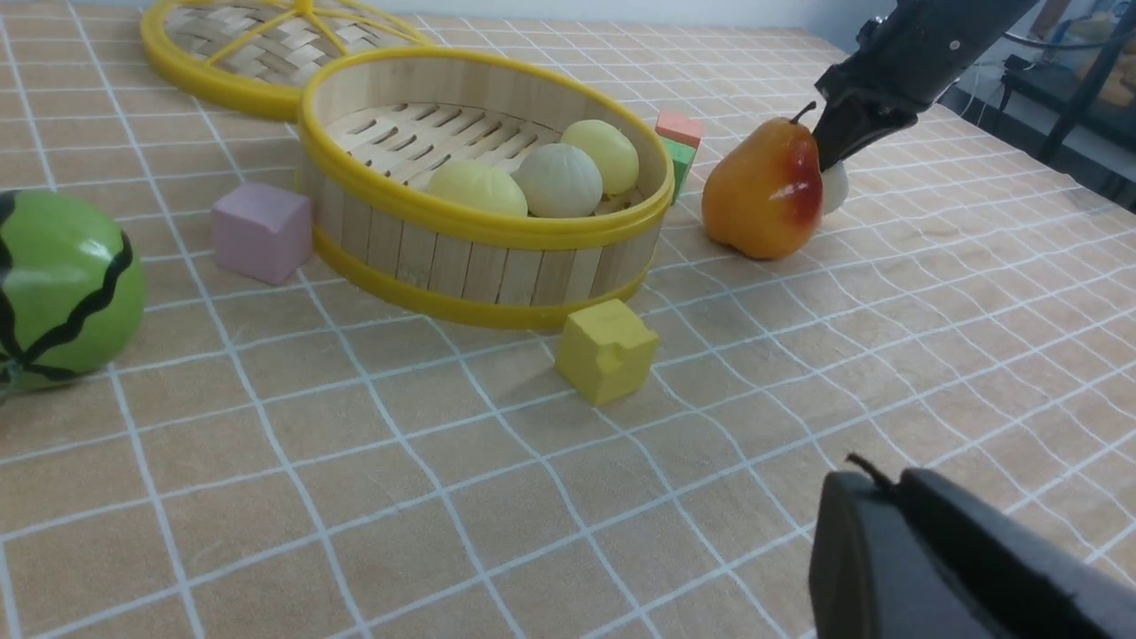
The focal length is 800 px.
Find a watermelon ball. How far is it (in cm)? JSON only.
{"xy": [73, 280], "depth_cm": 29.0}
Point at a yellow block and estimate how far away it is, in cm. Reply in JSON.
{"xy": [609, 344], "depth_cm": 38.6}
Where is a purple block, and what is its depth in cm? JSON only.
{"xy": [262, 216], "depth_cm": 39.3}
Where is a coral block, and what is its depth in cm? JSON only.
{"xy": [676, 127], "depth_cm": 61.4}
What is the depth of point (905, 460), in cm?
42.5
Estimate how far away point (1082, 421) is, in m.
0.50
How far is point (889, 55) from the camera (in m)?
0.50
